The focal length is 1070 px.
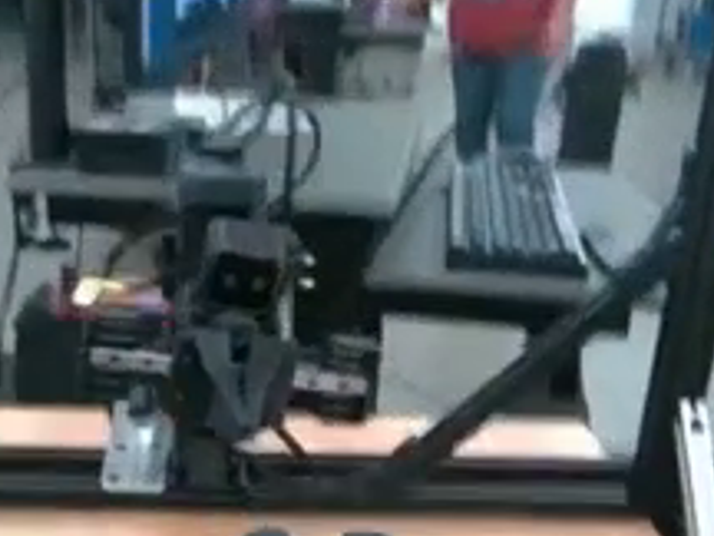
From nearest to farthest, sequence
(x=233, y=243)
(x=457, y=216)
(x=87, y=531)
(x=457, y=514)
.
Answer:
(x=233, y=243)
(x=87, y=531)
(x=457, y=514)
(x=457, y=216)

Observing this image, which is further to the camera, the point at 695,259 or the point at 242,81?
the point at 242,81

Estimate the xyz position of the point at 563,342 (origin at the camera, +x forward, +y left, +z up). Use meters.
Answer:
(0.816, -0.150, -0.057)

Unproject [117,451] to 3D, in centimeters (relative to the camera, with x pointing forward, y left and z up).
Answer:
(84.8, 19.6, -14.9)

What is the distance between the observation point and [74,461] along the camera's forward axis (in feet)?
2.775

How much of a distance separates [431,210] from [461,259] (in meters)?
0.160

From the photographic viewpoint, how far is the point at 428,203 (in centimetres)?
140.3

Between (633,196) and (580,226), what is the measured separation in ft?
0.688

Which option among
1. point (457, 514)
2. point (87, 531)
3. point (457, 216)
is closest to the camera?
point (87, 531)

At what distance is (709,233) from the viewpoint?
2.601 feet

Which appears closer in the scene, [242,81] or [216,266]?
[216,266]

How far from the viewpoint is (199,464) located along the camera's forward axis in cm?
82.6

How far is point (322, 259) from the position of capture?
1.201 metres

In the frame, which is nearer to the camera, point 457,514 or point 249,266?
point 249,266

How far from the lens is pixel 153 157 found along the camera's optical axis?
1287 millimetres

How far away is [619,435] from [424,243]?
1.082ft

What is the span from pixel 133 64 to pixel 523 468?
0.659 m

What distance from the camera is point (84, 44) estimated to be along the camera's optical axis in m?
1.344

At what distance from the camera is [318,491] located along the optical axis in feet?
2.716

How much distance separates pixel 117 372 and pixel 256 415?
0.317 ft

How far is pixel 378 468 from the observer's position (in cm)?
83.7

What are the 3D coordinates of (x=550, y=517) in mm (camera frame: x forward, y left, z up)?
(859, -152, -200)

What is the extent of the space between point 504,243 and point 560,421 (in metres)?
0.234
